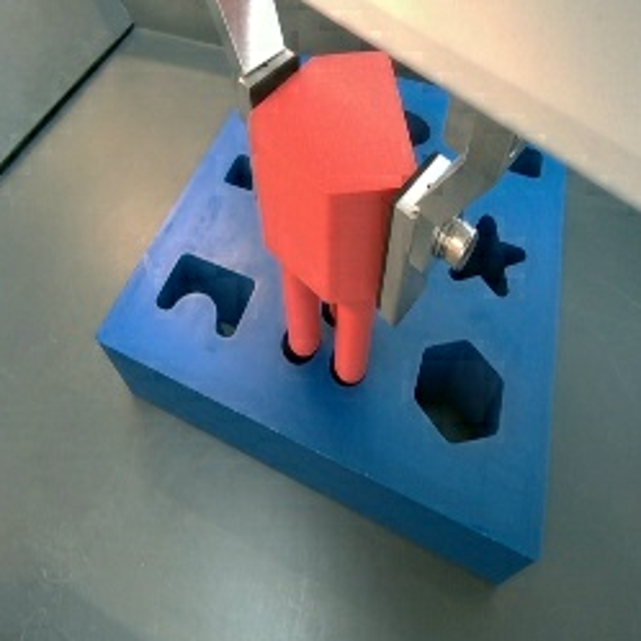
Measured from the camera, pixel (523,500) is 17.0 cm away.
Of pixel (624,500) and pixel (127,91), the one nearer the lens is pixel (624,500).
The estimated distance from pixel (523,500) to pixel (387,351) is 7.6 cm.
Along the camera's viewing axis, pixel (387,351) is 20.3 cm out.
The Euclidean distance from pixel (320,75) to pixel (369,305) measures 6.2 cm.
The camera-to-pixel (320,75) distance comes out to 13.3 cm.
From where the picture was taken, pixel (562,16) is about 6.2 cm away.
